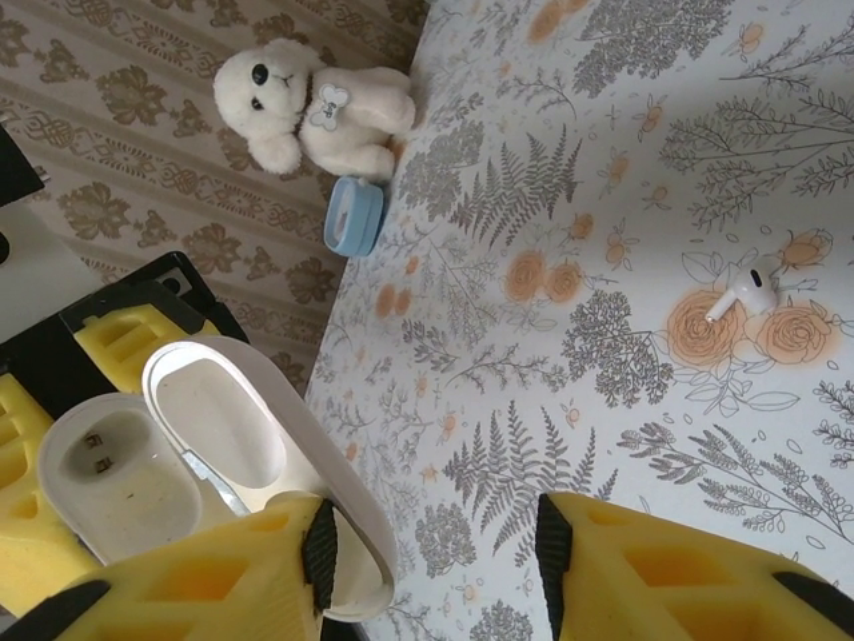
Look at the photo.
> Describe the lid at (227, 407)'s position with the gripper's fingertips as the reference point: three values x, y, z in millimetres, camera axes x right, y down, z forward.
(-41, -19, 7)
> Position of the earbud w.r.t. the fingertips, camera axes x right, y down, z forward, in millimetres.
(144, -50, 140)
